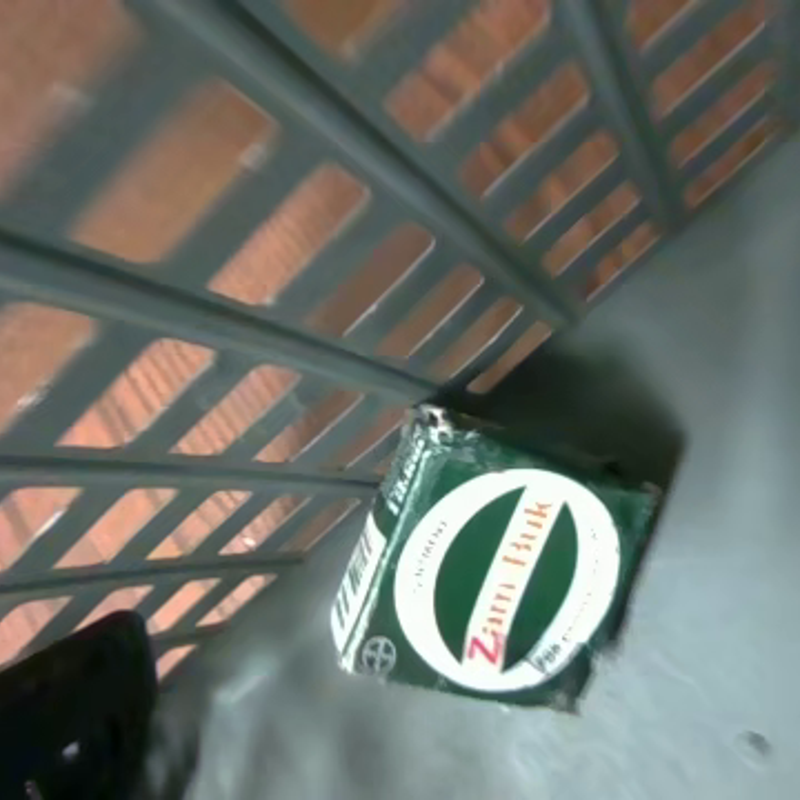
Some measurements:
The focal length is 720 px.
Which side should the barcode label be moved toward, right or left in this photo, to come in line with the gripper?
right
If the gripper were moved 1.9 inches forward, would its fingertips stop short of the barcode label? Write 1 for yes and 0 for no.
1
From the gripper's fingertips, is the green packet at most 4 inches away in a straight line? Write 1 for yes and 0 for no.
1
